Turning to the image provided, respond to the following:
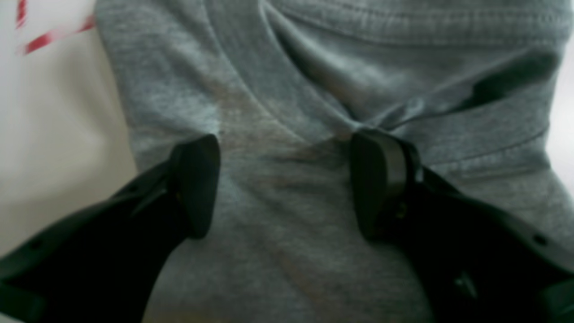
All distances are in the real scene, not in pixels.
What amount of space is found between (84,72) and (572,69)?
252 mm

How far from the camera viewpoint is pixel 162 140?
120 millimetres

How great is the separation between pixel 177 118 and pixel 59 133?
95 mm

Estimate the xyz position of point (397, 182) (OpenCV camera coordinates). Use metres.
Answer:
(0.032, 0.006, 0.074)

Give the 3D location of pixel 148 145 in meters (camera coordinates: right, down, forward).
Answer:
(-0.071, -0.009, 0.121)

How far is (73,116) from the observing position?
14.8 centimetres

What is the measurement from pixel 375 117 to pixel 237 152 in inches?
2.58

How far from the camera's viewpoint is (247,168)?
4.59 inches

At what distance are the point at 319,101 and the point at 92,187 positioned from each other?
0.482 feet

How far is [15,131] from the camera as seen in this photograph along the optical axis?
15.3 cm

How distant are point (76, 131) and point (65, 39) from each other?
56 mm

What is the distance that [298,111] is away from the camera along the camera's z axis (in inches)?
4.41

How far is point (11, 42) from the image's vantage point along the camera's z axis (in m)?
0.147

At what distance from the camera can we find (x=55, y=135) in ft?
0.492

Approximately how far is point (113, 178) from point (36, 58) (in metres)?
0.091

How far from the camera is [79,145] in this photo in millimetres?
148

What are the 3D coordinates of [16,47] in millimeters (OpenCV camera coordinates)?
(-172, -73, 148)

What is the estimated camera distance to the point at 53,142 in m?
0.150
